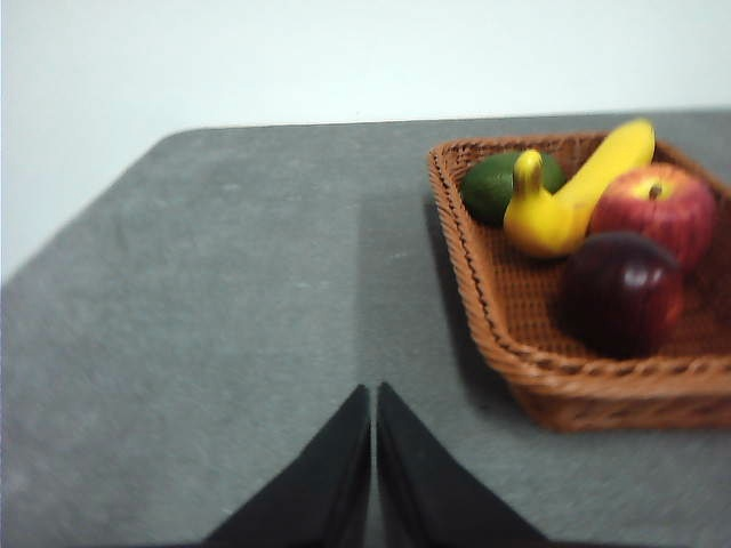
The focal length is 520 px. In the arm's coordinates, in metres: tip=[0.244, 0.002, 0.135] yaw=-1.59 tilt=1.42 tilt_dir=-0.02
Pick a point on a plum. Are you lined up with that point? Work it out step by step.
Plum: pixel (623, 291)
Where the gripper would land if it went straight down: below the picture
Error right in the picture ≈ 0.123 m
Error up in the picture ≈ 0.133 m
Picture right, in the arm's axes = (cos(yaw), sin(yaw)) = (cos(-1.59), sin(-1.59)) = (-0.019, -1.000)
Picture up, in the arm's axes = (-sin(yaw), cos(yaw)) = (1.000, -0.019)
Move = error right · picture right + error up · picture up = 0.123 · (-0.019, -1.000) + 0.133 · (1.000, -0.019) = (0.131, -0.126) m
New position = tip + move = (0.244, 0.002) + (0.131, -0.126) = (0.375, -0.124) m
Distance to move = √(0.131² + (-0.126)²) = 0.182 m
Lined up (within 0.02 m)? 0.182 ≥ 0.02, so no
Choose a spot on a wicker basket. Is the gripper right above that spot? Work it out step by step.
Wicker basket: pixel (537, 378)
Where the gripper would land if it went straight down: below the picture
Error right in the picture ≈ 0.064 m
Error up in the picture ≈ 0.069 m
Picture right, in the arm's axes = (cos(yaw), sin(yaw)) = (cos(-1.59), sin(-1.59)) = (-0.019, -1.000)
Picture up, in the arm's axes = (-sin(yaw), cos(yaw)) = (1.000, -0.019)
Move = error right · picture right + error up · picture up = 0.064 · (-0.019, -1.000) + 0.069 · (1.000, -0.019) = (0.068, -0.065) m
New position = tip + move = (0.244, 0.002) + (0.068, -0.065) = (0.312, -0.063) m
Distance to move = √(0.068² + (-0.065)²) = 0.094 m
Lined up (within 0.02 m)? 0.094 ≥ 0.02, so no
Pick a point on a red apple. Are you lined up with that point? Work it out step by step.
Red apple: pixel (653, 206)
Where the gripper would land if it went straight down: below the picture
Error right in the picture ≈ 0.162 m
Error up in the picture ≈ 0.195 m
Picture right, in the arm's axes = (cos(yaw), sin(yaw)) = (cos(-1.59), sin(-1.59)) = (-0.019, -1.000)
Picture up, in the arm's axes = (-sin(yaw), cos(yaw)) = (1.000, -0.019)
Move = error right · picture right + error up · picture up = 0.162 · (-0.019, -1.000) + 0.195 · (1.000, -0.019) = (0.192, -0.166) m
New position = tip + move = (0.244, 0.002) + (0.192, -0.166) = (0.436, -0.164) m
Distance to move = √(0.192² + (-0.166)²) = 0.254 m
Lined up (within 0.02 m)? 0.254 ≥ 0.02, so no
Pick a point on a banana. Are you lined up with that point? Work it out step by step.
Banana: pixel (577, 194)
Where the gripper would land if it went straight down: below the picture
Error right in the picture ≈ 0.137 m
Error up in the picture ≈ 0.248 m
Picture right, in the arm's axes = (cos(yaw), sin(yaw)) = (cos(-1.59), sin(-1.59)) = (-0.019, -1.000)
Picture up, in the arm's axes = (-sin(yaw), cos(yaw)) = (1.000, -0.019)
Move = error right · picture right + error up · picture up = 0.137 · (-0.019, -1.000) + 0.248 · (1.000, -0.019) = (0.245, -0.142) m
New position = tip + move = (0.244, 0.002) + (0.245, -0.142) = (0.489, -0.140) m
Distance to move = √(0.245² + (-0.142)²) = 0.283 m
Lined up (within 0.02 m)? 0.283 ≥ 0.02, so no
